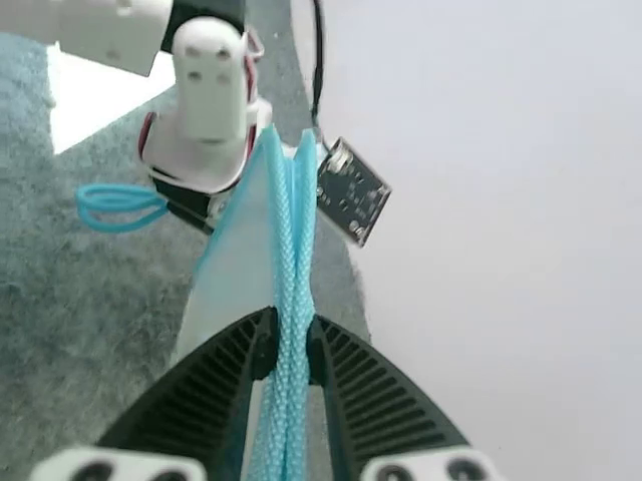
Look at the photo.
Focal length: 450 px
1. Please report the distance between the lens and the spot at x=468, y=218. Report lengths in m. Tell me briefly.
About 0.553 meters.
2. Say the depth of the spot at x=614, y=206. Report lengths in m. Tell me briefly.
0.462 meters from the camera.
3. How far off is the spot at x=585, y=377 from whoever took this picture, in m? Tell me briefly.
Its depth is about 0.473 meters.
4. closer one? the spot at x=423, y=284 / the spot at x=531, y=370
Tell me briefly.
The nearer one is the spot at x=531, y=370.
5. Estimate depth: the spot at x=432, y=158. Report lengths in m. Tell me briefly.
Roughly 0.584 meters from the viewpoint.
